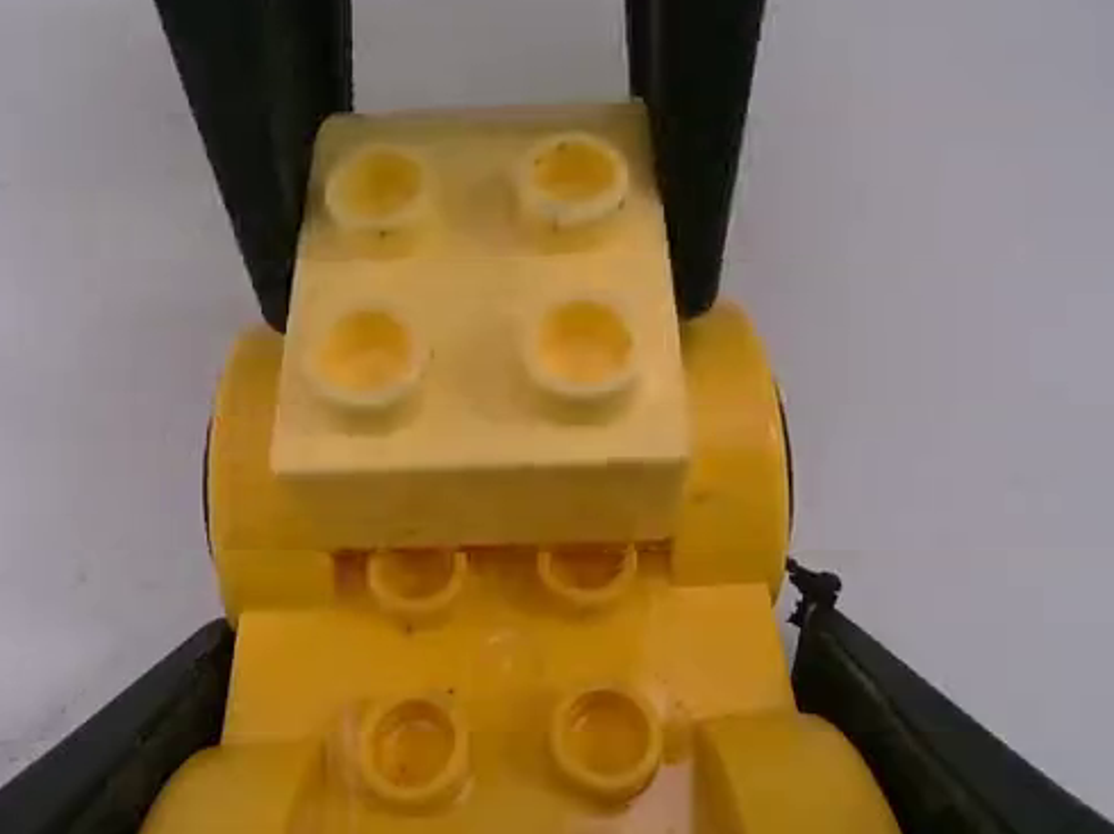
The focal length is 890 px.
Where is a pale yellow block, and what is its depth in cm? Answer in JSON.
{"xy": [444, 451], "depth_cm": 6.6}
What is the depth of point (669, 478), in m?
0.067
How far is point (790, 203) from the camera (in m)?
0.146
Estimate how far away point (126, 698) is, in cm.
7.5
